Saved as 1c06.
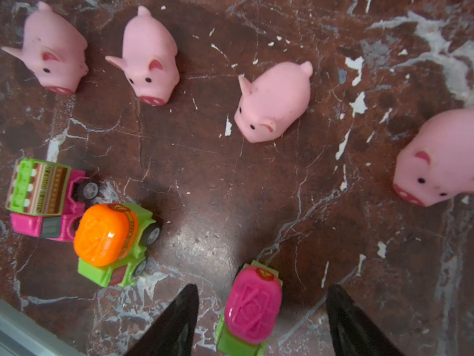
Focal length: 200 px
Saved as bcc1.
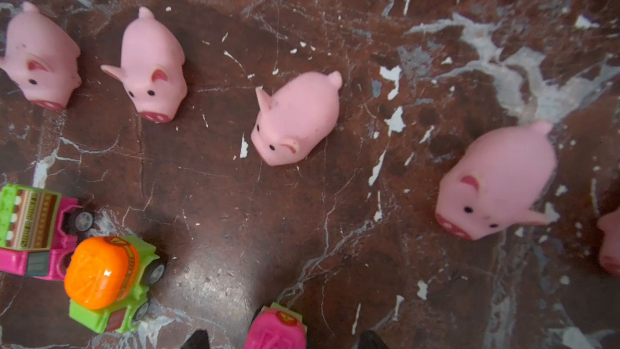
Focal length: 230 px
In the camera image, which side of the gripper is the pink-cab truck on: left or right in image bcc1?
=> left
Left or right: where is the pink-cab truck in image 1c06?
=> left
